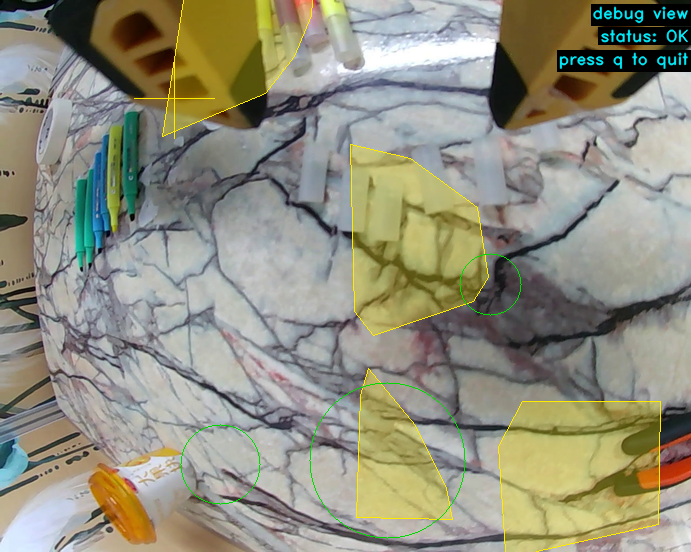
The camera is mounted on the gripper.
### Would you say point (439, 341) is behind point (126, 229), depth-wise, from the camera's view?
Nope.

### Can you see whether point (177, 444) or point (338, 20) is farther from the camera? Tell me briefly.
Looks like point (177, 444).

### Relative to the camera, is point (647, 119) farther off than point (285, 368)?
Nope.

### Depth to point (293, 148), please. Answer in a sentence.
I'd say 0.217 meters.

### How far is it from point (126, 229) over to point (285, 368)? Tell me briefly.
approx 0.226 meters

